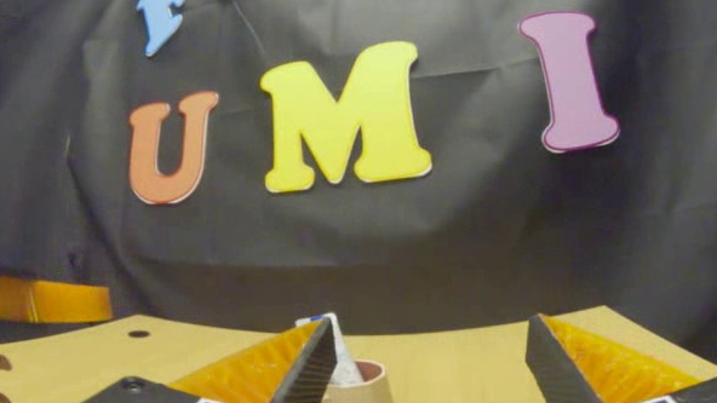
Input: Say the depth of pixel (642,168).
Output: About 566 mm.
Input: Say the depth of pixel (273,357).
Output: About 126 mm.
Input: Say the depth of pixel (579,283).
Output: About 620 mm.
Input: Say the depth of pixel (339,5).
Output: About 826 mm.
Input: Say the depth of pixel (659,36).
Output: About 541 mm.
